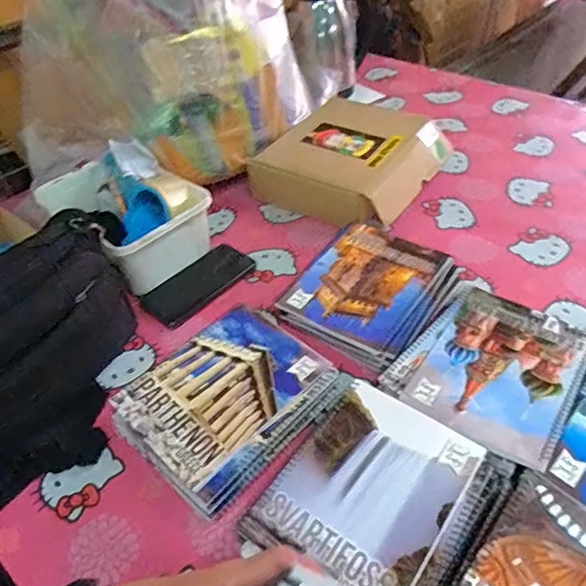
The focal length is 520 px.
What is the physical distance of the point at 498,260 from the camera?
0.743 metres

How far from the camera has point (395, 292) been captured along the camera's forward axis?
2.146 ft

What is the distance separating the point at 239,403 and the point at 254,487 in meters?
0.086

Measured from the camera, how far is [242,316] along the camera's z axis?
64.0cm

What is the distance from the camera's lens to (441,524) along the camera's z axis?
1.487ft

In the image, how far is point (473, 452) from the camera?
497 mm

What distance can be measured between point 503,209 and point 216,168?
471 millimetres

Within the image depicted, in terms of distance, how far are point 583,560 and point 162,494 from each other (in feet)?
1.258

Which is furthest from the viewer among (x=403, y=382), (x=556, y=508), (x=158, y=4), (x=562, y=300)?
(x=158, y=4)

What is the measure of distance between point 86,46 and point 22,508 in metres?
0.652

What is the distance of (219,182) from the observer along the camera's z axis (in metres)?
0.887

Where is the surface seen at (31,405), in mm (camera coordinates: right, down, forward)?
(-274, 117, 543)

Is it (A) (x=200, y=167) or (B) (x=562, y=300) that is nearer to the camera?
(B) (x=562, y=300)

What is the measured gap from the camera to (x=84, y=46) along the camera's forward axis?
2.592 ft

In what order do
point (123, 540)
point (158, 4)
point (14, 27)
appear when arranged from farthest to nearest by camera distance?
point (14, 27) → point (158, 4) → point (123, 540)

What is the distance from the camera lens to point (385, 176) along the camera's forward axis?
801mm

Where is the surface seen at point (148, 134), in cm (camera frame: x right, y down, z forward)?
(-22.1, -24.2, 79.4)

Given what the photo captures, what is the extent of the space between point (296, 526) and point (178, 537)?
0.122m

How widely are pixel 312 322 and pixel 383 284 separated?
0.108m

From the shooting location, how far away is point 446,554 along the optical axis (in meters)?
0.439

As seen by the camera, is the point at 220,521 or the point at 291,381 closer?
the point at 220,521

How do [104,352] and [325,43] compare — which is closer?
[104,352]

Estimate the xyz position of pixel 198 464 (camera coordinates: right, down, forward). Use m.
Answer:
(-0.093, 0.168, 0.508)
